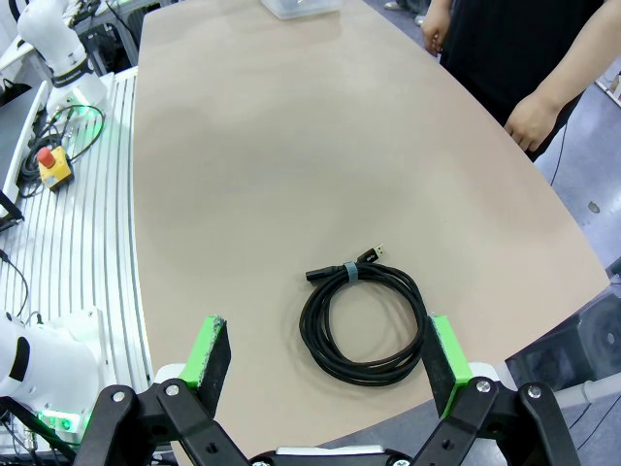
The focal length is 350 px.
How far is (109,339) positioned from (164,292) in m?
0.230

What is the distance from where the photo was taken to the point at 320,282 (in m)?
0.395

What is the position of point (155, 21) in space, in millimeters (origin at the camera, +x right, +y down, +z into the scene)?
(-457, -641, 819)

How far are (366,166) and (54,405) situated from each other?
1.887ft

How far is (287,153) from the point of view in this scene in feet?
1.635

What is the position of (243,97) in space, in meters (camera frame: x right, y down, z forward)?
(-0.121, -0.251, 0.576)

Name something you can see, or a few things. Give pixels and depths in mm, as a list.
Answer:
- red stop button (49, 165): 652 mm

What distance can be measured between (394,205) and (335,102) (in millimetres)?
224

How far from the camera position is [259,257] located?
0.416 metres

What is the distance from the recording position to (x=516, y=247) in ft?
1.325

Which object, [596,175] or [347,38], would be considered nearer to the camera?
[347,38]

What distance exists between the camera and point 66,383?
39.8 cm

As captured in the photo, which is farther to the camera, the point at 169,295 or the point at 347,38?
the point at 347,38

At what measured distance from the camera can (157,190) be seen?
47.9 cm

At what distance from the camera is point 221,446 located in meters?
0.071

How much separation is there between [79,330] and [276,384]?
40.6 centimetres

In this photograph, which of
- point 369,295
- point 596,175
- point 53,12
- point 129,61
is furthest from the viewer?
point 129,61

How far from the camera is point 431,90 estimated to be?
0.564 metres
